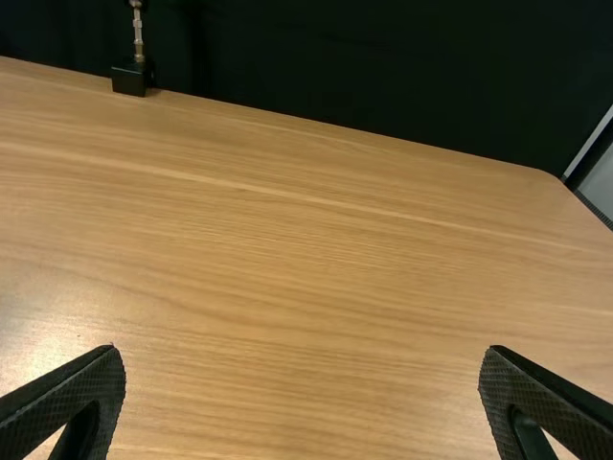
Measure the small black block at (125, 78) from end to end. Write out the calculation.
Real size ≈ 5.1 cm
Endpoints: (111, 78), (149, 78)
Size in pixels = 149 - 111 = 38 px
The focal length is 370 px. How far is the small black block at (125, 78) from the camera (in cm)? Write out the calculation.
Distance = focal length * real size / size in pixels = 370 * 5.1 / 38 = 49.7 cm
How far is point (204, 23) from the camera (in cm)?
57.8
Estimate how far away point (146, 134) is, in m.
0.45
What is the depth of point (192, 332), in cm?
25.5
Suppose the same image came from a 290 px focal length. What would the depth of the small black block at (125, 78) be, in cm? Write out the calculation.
Distance = focal length * real size / size in pixels = 290 * 5.1 / 38 = 38.9 cm
